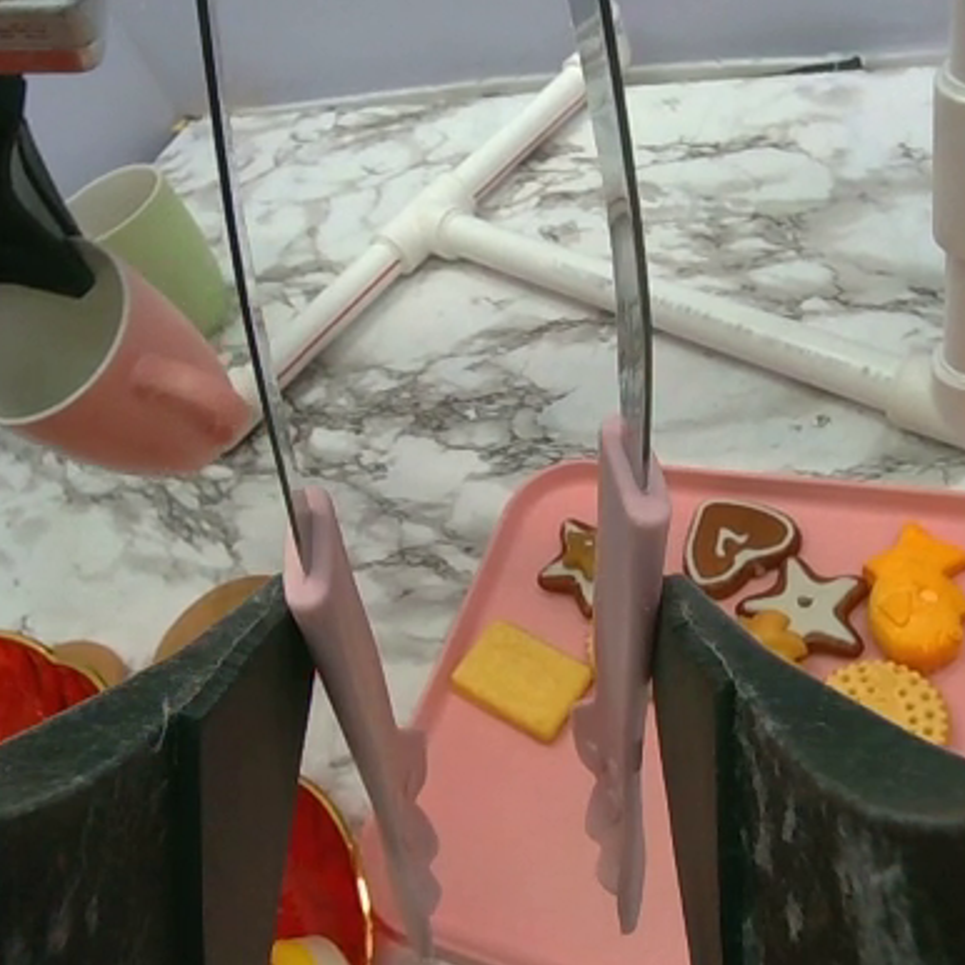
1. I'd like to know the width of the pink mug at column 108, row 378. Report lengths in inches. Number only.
4.1
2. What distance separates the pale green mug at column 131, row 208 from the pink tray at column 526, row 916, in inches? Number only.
20.2
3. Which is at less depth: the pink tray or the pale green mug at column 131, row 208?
pink tray
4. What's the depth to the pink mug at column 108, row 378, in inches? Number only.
14.5
